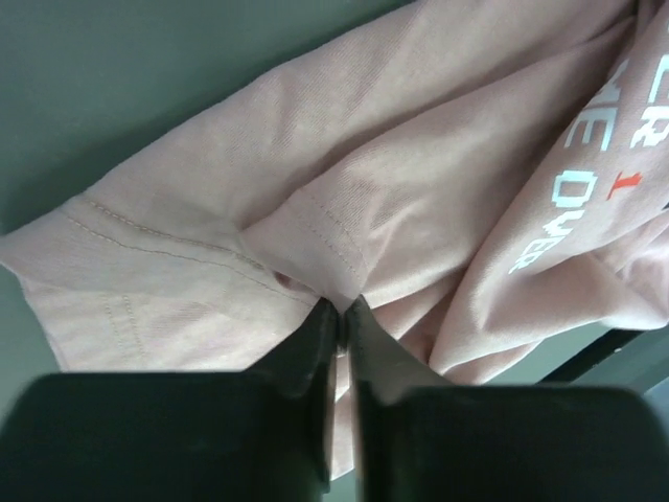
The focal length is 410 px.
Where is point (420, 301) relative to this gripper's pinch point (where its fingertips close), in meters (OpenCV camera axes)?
(0.035, 0.003, 0.030)

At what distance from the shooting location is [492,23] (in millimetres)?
122

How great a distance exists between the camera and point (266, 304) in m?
0.168

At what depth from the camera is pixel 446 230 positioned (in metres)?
0.155

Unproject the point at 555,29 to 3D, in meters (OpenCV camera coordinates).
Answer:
(0.070, -0.072, 0.131)

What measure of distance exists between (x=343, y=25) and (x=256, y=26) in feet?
0.080

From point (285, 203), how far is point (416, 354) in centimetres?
10.6

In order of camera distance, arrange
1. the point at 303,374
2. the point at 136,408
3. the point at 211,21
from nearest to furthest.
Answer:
1. the point at 136,408
2. the point at 303,374
3. the point at 211,21

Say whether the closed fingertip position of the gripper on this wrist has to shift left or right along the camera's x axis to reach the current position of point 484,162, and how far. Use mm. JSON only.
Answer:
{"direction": "right", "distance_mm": 51}

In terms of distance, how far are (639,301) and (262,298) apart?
0.176m

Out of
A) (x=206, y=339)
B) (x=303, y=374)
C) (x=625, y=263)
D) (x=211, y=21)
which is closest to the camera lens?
(x=303, y=374)

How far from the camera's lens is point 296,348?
9.2cm

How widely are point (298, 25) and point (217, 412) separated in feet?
0.352

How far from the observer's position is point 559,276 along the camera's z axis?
18.1 cm

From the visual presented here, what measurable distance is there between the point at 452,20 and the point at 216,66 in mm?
68

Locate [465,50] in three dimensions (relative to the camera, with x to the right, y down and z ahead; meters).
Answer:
(0.039, -0.062, 0.125)

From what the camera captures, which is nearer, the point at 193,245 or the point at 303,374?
the point at 303,374

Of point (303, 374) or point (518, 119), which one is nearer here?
point (303, 374)

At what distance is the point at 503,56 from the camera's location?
0.132 m

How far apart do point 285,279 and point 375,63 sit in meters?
0.083

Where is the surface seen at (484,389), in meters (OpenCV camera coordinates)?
(0.012, 0.011, 0.034)

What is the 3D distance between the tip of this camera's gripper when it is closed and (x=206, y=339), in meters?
0.065

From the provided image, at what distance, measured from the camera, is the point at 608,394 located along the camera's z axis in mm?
33

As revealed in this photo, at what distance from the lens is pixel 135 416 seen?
3.2 cm

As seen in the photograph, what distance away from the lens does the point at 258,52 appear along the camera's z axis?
11.1cm

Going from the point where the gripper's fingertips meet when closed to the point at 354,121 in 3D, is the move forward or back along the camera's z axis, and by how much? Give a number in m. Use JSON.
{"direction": "back", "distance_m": 0.022}
